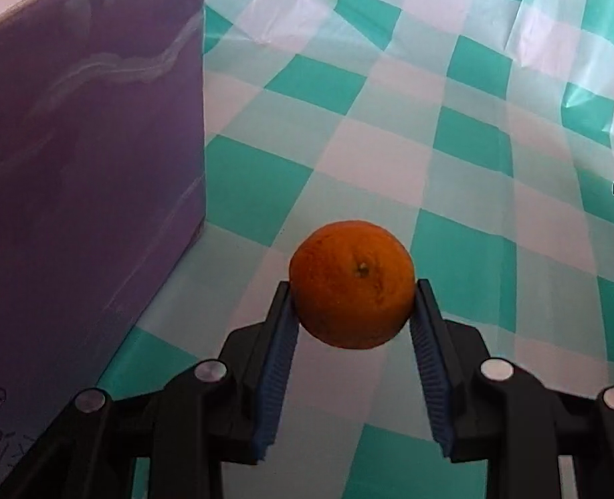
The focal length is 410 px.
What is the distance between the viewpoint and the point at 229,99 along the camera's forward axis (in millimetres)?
234

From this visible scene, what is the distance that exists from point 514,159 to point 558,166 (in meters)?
0.044

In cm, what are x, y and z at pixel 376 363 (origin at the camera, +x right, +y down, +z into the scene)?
(2.5, 4.3, 14.8)

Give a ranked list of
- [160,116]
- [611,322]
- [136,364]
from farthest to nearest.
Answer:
[611,322]
[136,364]
[160,116]

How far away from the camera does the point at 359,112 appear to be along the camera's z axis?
9.75 inches

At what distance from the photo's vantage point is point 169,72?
96 millimetres

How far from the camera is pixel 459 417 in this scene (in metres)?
0.071

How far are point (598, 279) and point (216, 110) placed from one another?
0.240 m

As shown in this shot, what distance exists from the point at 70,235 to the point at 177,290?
0.241ft

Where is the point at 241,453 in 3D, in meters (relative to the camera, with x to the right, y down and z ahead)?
(-0.013, 0.039, 0.071)

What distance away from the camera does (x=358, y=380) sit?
143mm

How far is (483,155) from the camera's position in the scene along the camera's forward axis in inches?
9.49

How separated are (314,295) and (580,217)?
20.8 centimetres

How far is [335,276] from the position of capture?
0.347 feet

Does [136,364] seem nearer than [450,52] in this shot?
Yes

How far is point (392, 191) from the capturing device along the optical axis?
207 millimetres

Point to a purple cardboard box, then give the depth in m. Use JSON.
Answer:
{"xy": [23, 180], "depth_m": 0.061}

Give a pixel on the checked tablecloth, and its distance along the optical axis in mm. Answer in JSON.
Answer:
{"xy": [491, 126], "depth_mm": 267}

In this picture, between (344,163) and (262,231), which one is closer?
(262,231)
